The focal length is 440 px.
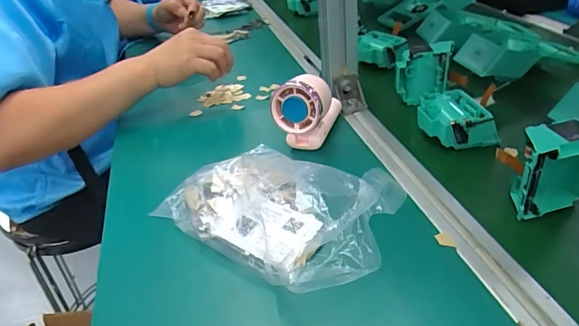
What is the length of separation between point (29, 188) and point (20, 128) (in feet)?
0.780

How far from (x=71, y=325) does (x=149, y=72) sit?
0.576 metres

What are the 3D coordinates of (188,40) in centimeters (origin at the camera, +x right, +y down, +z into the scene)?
(-13.6, -16.5, 59.2)

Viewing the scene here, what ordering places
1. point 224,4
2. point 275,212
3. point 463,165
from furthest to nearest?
point 224,4 > point 463,165 > point 275,212

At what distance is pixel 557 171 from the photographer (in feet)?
1.363

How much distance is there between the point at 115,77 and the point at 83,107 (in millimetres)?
56

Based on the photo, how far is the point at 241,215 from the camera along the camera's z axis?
1.336 feet

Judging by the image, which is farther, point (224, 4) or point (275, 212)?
point (224, 4)

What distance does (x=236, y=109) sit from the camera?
0.634 meters

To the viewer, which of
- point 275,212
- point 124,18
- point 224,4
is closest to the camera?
point 275,212

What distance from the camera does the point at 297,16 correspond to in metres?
1.010

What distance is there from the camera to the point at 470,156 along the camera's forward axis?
19.62 inches

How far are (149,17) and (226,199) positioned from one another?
575mm

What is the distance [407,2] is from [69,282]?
109.6cm

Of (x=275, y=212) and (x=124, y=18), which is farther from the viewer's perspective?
(x=124, y=18)

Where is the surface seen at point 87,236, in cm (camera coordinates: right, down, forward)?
(-38.1, 13.9, 83.0)

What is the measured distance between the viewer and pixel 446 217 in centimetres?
40.3

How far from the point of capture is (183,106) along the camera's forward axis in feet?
2.195

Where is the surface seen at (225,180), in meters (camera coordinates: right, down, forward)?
(-0.065, 0.017, 0.445)

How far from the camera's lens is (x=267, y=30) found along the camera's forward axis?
0.931m

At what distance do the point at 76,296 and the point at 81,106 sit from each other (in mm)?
851

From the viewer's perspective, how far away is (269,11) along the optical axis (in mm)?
1085

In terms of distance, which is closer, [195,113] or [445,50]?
[445,50]
